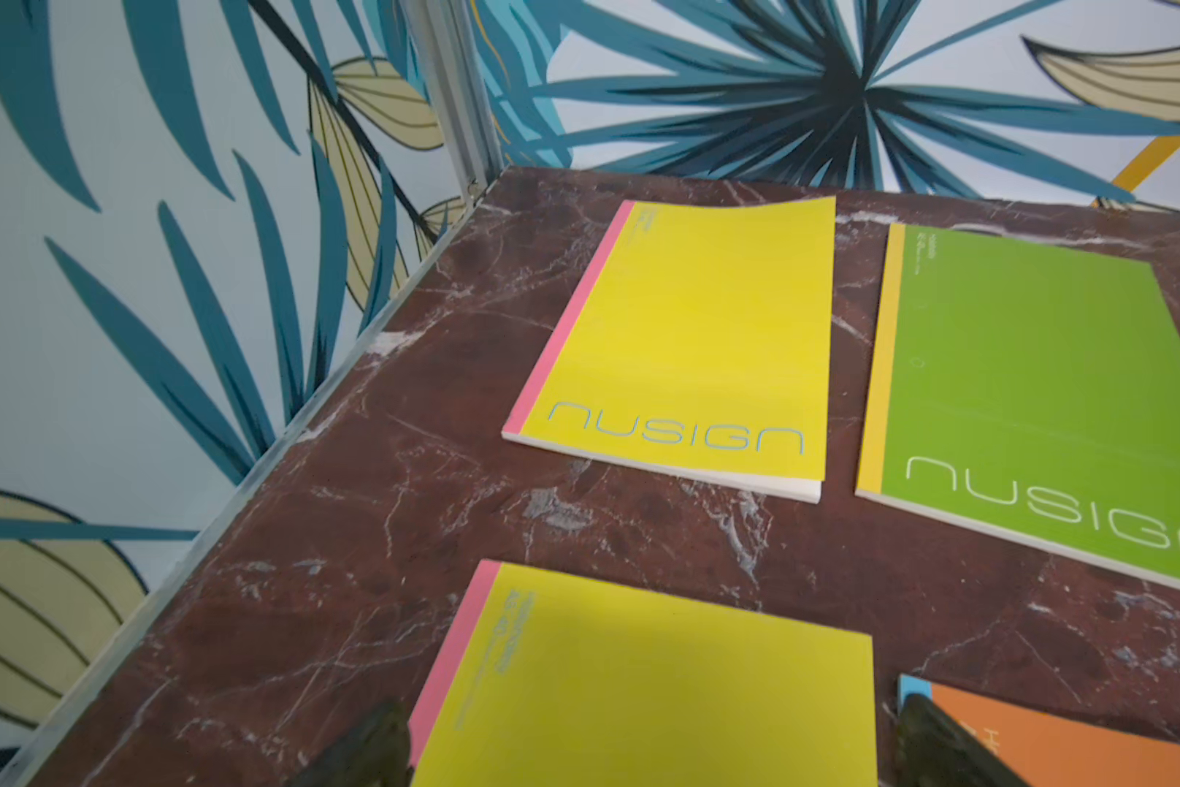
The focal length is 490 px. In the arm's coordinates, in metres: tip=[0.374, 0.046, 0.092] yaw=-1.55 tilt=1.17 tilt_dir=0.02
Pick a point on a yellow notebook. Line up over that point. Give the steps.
Yellow notebook: pixel (696, 334)
Where the gripper would land: (649, 776)
Error right in the picture ≈ 0.026 m
Error up in the picture ≈ 0.192 m
Picture right, in the arm's axes = (cos(yaw), sin(yaw)) = (cos(-1.55), sin(-1.55)) = (0.021, -1.000)
Picture up, in the arm's axes = (-sin(yaw), cos(yaw)) = (1.000, 0.021)
Move = error right × picture right + error up × picture up = 0.026 × (0.021, -1.000) + 0.192 × (1.000, 0.021) = (0.193, -0.022) m
New position = tip + move = (0.374, 0.046) + (0.193, -0.022) = (0.567, 0.024) m
Length of the move = √(0.193² + (-0.022)²) = 0.194 m
Lined up already (within 0.02 m)? 0.194 ≥ 0.02, so no
